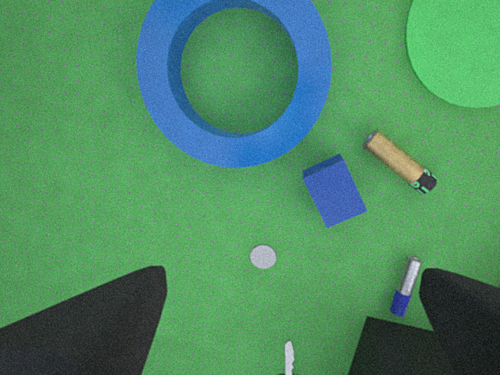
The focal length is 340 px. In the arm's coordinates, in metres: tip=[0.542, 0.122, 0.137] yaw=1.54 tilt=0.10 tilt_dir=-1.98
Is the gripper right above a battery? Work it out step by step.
Battery: at (400, 162)
Going straight down, the gripper lands at: (296, 191)
Error right in the picture ≈ 0.062 m
Error up in the picture ≈ 0.025 m
Picture right, in the arm's axes = (cos(yaw), sin(yaw)) = (cos(1.54), sin(1.54)) = (0.031, 1.000)
Picture up, in the arm's axes = (-sin(yaw), cos(yaw)) = (-1.000, 0.031)
Move = error right × picture right + error up × picture up = 0.062 × (0.031, 1.000) + 0.025 × (-1.000, 0.031) = (-0.023, 0.063) m
New position = tip + move = (0.542, 0.122) + (-0.023, 0.063) = (0.519, 0.185) m
Distance to move = √((-0.023)² + 0.063²) = 0.067 m
Lined up (within 0.02 m)? 0.067 ≥ 0.02, so no
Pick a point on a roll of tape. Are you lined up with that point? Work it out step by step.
Roll of tape: at (176, 107)
Going straight down, the gripper lands at: (296, 191)
Error right in the picture ≈ -0.073 m
Error up in the picture ≈ 0.056 m
Picture right, in the arm's axes = (cos(yaw), sin(yaw)) = (cos(1.54), sin(1.54)) = (0.031, 1.000)
Picture up, in the arm's axes = (-sin(yaw), cos(yaw)) = (-1.000, 0.031)
Move = error right × picture right + error up × picture up = -0.073 × (0.031, 1.000) + 0.056 × (-1.000, 0.031) = (-0.058, -0.071) m
New position = tip + move = (0.542, 0.122) + (-0.058, -0.071) = (0.484, 0.051) m
Distance to move = √((-0.058)² + (-0.071)²) = 0.092 m
Lined up (within 0.02 m)? 0.092 ≥ 0.02, so no
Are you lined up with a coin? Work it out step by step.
Coin: at (263, 256)
Going straight down, the gripper lands at: (296, 191)
Error right in the picture ≈ -0.022 m
Error up in the picture ≈ -0.050 m
Picture right, in the arm's axes = (cos(yaw), sin(yaw)) = (cos(1.54), sin(1.54)) = (0.031, 1.000)
Picture up, in the arm's axes = (-sin(yaw), cos(yaw)) = (-1.000, 0.031)
Move = error right × picture right + error up × picture up = -0.022 × (0.031, 1.000) + (-0.050) × (-1.000, 0.031) = (0.049, -0.024) m
New position = tip + move = (0.542, 0.122) + (0.049, -0.024) = (0.591, 0.098) m
Distance to move = √(0.049² + (-0.024)²) = 0.055 m
Lined up (within 0.02 m)? 0.055 ≥ 0.02, so no
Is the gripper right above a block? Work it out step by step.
Block: at (333, 191)
Going straight down, the gripper lands at: (296, 191)
Error right in the picture ≈ 0.023 m
Error up in the picture ≈ 0.008 m
Picture right, in the arm's axes = (cos(yaw), sin(yaw)) = (cos(1.54), sin(1.54)) = (0.031, 1.000)
Picture up, in the arm's axes = (-sin(yaw), cos(yaw)) = (-1.000, 0.031)
Move = error right × picture right + error up × picture up = 0.023 × (0.031, 1.000) + 0.008 × (-1.000, 0.031) = (-0.007, 0.023) m
New position = tip + move = (0.542, 0.122) + (-0.007, 0.023) = (0.535, 0.145) m
Distance to move = √((-0.007)² + 0.023²) = 0.024 m
Lined up (within 0.02 m)? 0.024 ≥ 0.02, so no
